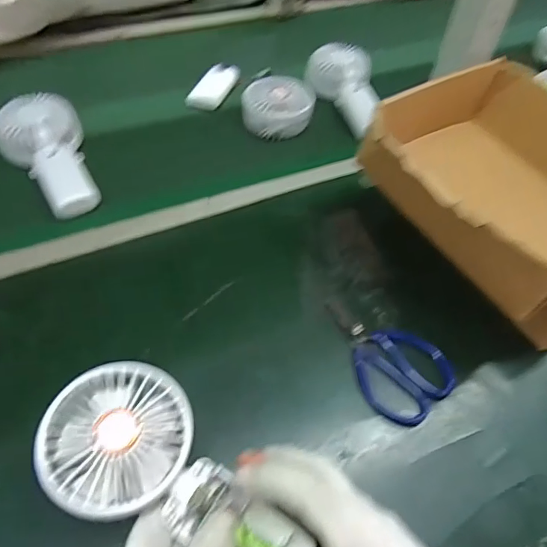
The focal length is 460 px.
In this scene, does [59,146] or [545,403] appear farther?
[59,146]

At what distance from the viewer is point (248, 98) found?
1.928 ft

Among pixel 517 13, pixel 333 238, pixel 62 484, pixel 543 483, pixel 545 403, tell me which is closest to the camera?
pixel 62 484

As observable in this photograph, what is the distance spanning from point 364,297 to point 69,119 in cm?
39.9

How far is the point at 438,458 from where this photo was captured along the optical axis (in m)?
0.356

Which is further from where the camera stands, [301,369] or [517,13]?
[517,13]

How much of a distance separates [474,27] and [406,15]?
1.884 feet

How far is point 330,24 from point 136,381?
37.17 inches

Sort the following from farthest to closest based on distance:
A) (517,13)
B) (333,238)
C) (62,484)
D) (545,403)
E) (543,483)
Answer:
(517,13) > (333,238) > (545,403) > (543,483) > (62,484)

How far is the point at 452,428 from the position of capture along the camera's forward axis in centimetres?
37.8

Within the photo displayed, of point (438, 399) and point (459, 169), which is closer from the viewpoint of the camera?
point (438, 399)

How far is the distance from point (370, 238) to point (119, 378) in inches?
11.63

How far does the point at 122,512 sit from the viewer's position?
0.864ft

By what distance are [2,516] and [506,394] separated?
1.340ft

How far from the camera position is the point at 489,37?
18.39 inches

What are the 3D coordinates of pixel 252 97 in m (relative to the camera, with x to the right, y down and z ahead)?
(-0.026, -0.224, 0.586)

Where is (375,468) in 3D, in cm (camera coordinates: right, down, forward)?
(7.8, 14.9, 35.2)

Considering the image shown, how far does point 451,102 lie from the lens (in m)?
0.508

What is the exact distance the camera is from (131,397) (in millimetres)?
296

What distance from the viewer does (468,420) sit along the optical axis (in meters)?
0.387

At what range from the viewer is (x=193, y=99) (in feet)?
2.073

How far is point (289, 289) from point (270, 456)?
0.174 m

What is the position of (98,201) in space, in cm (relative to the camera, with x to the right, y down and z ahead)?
(-19.2, -7.9, 50.4)
